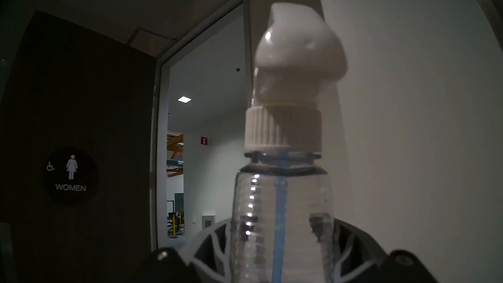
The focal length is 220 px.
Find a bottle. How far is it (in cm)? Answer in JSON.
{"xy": [281, 226], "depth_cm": 8.3}
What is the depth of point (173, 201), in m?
4.137
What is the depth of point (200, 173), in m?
3.546
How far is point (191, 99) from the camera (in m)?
2.848
